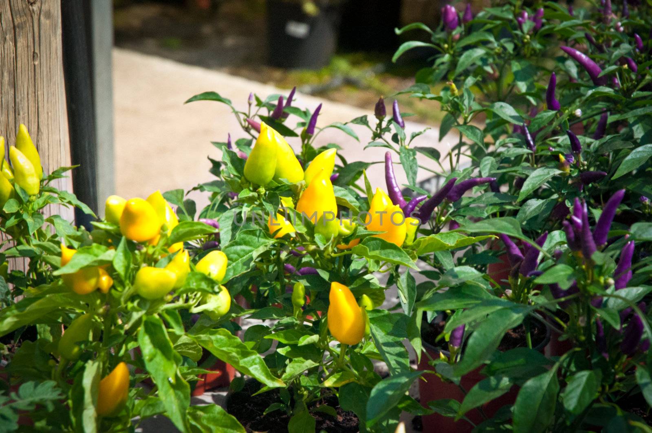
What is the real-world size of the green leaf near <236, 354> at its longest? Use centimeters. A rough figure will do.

7 cm

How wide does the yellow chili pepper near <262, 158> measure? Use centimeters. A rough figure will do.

2 cm

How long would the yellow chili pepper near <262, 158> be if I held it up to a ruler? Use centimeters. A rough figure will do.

4 cm

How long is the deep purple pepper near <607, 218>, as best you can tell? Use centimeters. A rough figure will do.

4 cm

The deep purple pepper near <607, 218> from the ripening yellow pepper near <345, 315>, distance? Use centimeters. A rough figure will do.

18 cm

